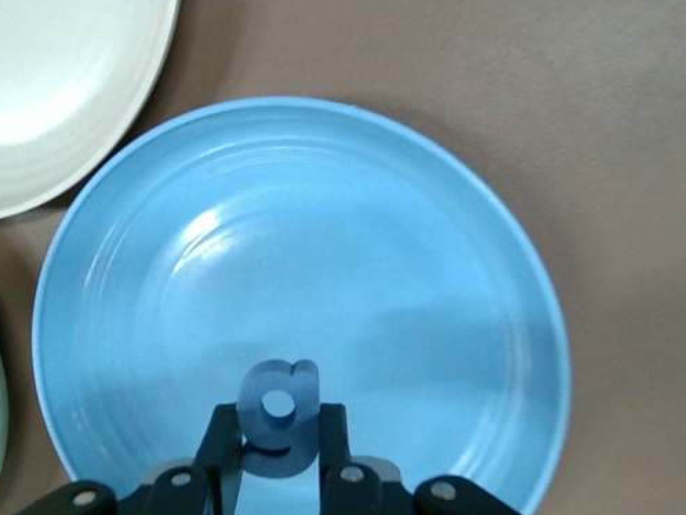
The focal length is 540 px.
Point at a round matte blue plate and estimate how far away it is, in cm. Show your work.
Location: (289, 228)
Edge pixels: (39, 288), (559, 313)
Span in the image = √((559 - 39)² + (313 - 288)²) = 521 px
Actual span ≈ 19.1 cm
Distance from the camera = focal length × actual span / span in the image = 540 × 19.1 / 521 = 19.8 cm
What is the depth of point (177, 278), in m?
0.218
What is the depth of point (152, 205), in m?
0.208
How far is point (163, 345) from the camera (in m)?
0.223
